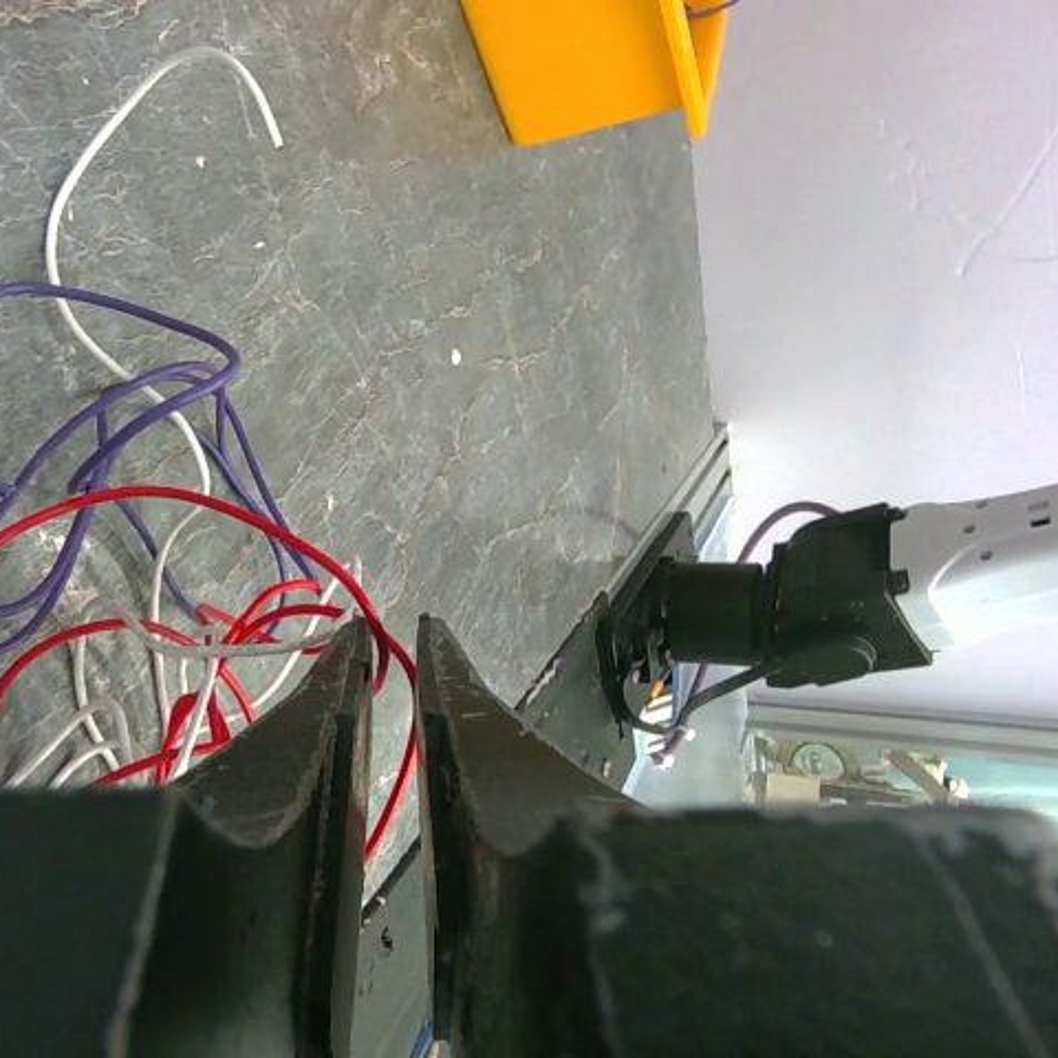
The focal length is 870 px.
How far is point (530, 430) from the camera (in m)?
0.38
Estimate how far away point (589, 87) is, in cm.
33.7
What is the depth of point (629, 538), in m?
0.52
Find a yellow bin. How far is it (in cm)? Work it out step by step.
Pixel: (574, 67)
Edge pixels: (488, 72), (717, 72)
Apparent size = 717 - 488 = 229 px
Physical size ≈ 9.1 cm
Distance from the camera = focal length × physical size / apparent size = 870 × 9.1 / 229 = 34.6 cm
